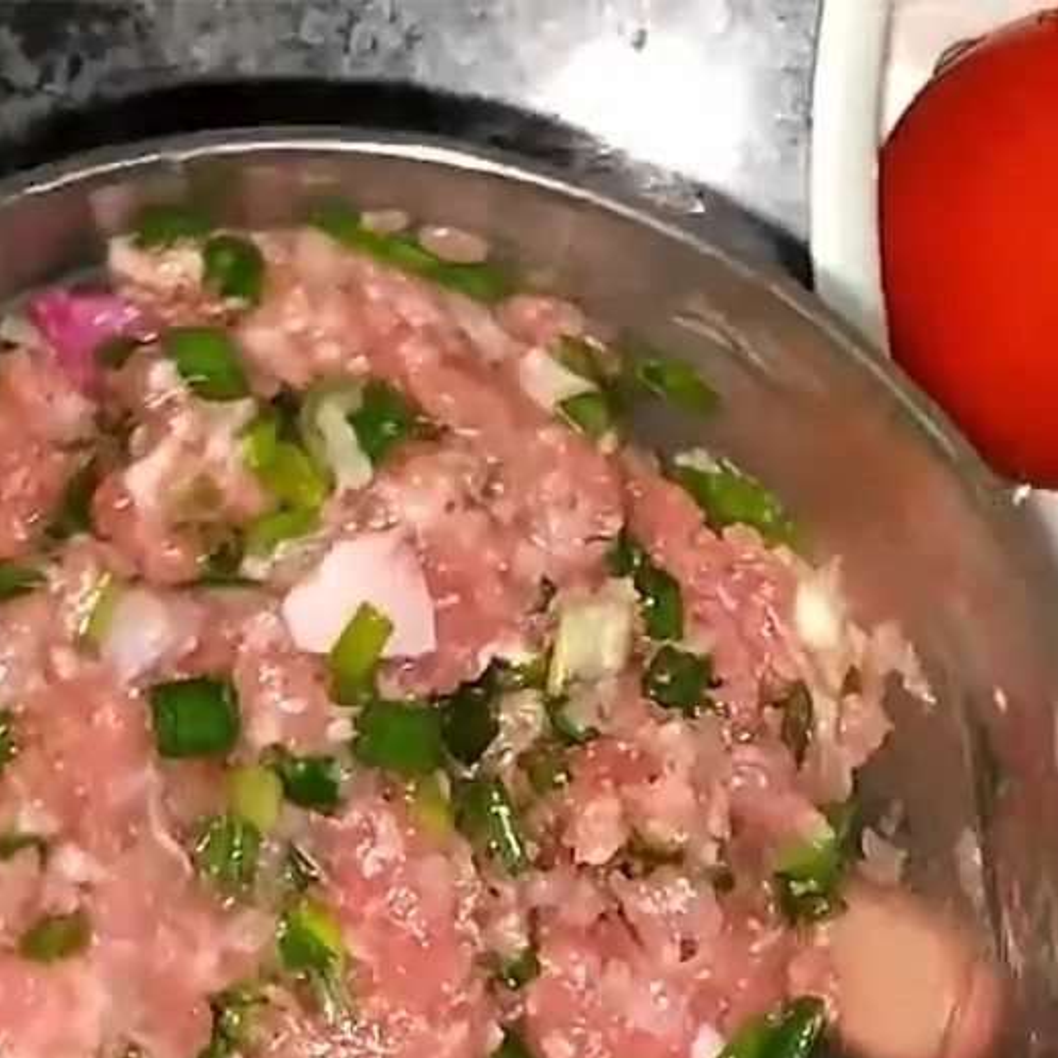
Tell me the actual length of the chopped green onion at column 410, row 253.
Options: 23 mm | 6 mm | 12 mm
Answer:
23 mm
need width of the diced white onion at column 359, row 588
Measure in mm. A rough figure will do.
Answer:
14 mm
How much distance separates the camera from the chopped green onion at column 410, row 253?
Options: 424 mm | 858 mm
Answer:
424 mm
